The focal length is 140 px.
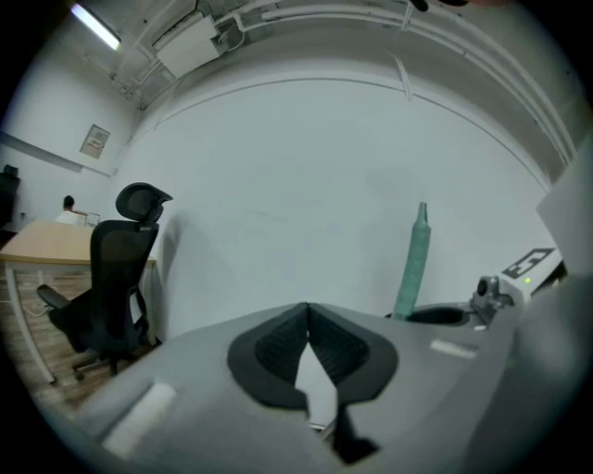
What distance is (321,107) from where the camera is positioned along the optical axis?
24.78 inches

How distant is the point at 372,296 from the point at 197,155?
4.267 ft

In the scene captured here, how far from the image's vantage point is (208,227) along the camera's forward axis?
66.4 cm

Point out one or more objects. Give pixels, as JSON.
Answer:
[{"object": "broom handle", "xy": [412, 263]}]

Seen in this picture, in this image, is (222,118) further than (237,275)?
Yes

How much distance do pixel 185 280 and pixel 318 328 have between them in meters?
0.913

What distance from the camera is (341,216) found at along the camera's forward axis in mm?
546

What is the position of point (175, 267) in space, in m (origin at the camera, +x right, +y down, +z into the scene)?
(-0.776, 0.190, 0.690)

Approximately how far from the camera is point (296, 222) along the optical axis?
0.579 metres

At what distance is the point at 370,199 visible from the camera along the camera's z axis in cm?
53.1

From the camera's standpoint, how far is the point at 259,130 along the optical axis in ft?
2.236

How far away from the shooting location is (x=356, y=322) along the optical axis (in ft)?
0.221

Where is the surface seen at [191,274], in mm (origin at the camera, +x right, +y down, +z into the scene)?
(-615, 214, 659)

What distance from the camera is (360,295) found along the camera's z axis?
49.8 centimetres

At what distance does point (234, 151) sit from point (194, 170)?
0.332 metres

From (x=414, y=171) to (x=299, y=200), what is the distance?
1.803ft

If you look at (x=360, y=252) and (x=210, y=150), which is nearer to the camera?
(x=360, y=252)
